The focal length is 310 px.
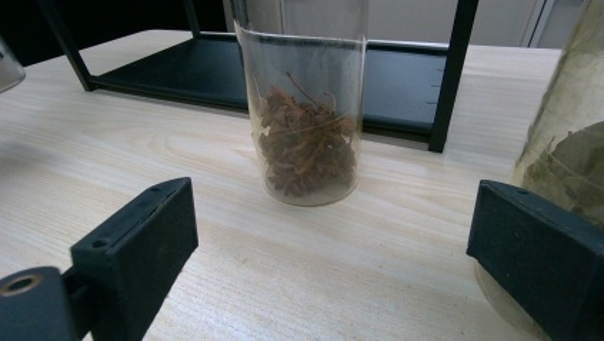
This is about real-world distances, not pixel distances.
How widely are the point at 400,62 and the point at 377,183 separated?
21.3 cm

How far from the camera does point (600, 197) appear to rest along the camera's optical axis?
0.08 metres

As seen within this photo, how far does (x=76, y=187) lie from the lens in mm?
215

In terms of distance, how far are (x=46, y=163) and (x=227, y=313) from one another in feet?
0.69

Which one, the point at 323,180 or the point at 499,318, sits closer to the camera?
the point at 499,318

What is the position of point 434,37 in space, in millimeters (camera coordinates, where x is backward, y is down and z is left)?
(-1446, -624, -624)

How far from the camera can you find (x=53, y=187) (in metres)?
0.22

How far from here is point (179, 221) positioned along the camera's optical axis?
7.4 cm

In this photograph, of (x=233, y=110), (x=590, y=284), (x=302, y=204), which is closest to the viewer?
(x=590, y=284)

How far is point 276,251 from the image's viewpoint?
0.530 feet

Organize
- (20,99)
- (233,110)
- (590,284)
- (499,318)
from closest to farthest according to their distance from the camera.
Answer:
(590,284), (499,318), (233,110), (20,99)

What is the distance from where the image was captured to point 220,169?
223mm

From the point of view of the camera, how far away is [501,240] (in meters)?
0.08

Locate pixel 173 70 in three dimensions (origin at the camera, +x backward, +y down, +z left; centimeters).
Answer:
(-37.8, -12.2, 15.7)

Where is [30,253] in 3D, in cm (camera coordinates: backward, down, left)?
(-17.0, 4.6, 14.9)

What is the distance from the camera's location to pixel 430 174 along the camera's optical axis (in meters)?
0.20

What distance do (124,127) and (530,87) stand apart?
39.1 cm

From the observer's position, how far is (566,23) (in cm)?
122.7

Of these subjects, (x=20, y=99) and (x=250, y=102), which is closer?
(x=250, y=102)

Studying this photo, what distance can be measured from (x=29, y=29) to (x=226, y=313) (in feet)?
3.74

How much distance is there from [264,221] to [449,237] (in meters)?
0.10

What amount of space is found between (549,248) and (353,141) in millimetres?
117

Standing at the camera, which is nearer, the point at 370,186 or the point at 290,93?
the point at 290,93
